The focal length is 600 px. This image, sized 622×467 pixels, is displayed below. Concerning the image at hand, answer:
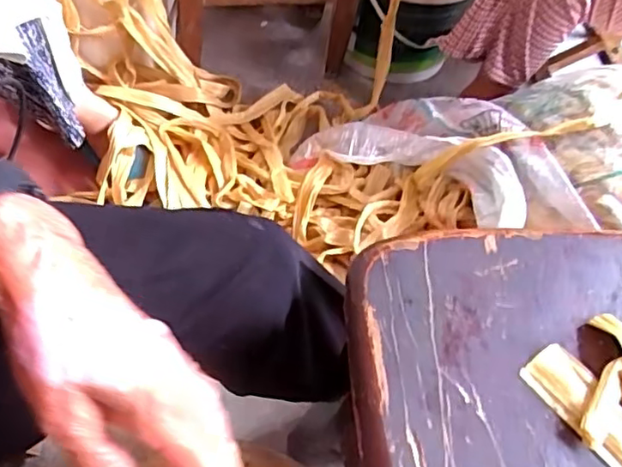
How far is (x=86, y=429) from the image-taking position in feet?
0.830

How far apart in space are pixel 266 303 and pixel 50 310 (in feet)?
0.613

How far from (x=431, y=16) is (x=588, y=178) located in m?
0.408

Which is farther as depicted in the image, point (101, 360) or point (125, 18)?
point (125, 18)

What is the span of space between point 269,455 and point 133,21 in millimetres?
653

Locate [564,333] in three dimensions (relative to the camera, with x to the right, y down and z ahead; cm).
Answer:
(16.7, 6.7, 43.7)

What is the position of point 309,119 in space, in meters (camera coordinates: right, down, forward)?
(-0.010, -0.199, 1.044)

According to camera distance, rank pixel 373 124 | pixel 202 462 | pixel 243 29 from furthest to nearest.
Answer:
pixel 243 29 > pixel 373 124 > pixel 202 462

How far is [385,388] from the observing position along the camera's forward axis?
387mm

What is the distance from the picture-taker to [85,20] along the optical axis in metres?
0.842

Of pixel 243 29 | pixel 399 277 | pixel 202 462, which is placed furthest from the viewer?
pixel 243 29

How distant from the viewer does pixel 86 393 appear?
0.817ft

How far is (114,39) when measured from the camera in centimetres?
90.4

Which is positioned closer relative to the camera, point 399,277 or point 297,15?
point 399,277

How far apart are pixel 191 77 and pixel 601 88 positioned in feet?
1.979

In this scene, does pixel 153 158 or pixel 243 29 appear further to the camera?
pixel 243 29

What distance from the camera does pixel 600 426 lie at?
0.394 m

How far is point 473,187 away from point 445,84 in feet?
1.133

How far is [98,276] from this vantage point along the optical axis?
0.269 meters

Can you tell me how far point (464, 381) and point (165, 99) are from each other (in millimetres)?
705

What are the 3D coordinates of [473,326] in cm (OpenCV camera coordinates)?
(10.5, 6.2, 42.5)

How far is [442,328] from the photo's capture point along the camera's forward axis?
41.9cm

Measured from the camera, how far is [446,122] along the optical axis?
0.921 meters
